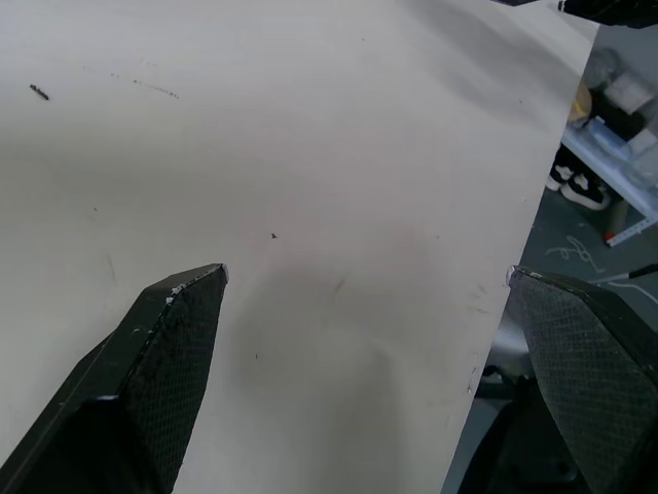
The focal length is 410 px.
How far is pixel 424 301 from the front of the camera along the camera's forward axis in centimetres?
14.5

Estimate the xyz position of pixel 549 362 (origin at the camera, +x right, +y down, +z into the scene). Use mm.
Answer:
(46, 24, 83)

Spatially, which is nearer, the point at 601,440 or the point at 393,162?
the point at 601,440

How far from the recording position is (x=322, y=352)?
0.120 metres

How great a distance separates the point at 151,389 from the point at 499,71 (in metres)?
0.282

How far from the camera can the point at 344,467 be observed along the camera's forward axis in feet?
0.350

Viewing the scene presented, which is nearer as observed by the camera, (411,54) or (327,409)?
(327,409)

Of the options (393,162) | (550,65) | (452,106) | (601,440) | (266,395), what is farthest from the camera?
(550,65)

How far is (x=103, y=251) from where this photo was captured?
0.105 meters

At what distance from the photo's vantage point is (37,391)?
0.087 m

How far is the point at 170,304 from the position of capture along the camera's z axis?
0.071 meters

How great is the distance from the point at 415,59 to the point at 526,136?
0.259ft

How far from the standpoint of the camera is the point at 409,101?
0.203m

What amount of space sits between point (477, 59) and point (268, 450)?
26.2cm

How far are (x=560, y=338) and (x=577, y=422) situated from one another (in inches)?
0.61

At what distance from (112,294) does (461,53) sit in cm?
24.8

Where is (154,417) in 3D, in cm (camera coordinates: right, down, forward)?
(-2.7, 2.7, 6.3)

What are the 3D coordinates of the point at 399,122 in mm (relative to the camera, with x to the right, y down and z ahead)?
(33, -59, 191)

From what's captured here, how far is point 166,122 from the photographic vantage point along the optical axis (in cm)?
13.7

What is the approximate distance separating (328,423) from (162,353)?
0.060 m

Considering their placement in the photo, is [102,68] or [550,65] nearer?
[102,68]

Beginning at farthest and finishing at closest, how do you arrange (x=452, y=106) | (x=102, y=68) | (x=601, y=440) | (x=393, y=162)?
1. (x=452, y=106)
2. (x=393, y=162)
3. (x=102, y=68)
4. (x=601, y=440)

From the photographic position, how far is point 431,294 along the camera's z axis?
148 mm
